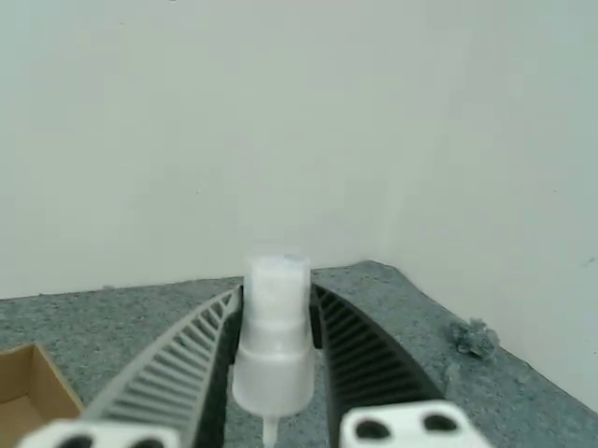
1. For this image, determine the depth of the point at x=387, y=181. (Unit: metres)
0.716 metres.
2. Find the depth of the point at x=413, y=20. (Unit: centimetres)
Depth: 56.4 centimetres.
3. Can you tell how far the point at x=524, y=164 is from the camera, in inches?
About 23.1 inches.
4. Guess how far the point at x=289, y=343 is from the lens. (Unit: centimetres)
12.4 centimetres, roughly.
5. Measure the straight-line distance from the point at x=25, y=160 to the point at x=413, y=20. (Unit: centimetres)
approx 49.5 centimetres
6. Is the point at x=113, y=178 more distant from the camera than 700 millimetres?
no
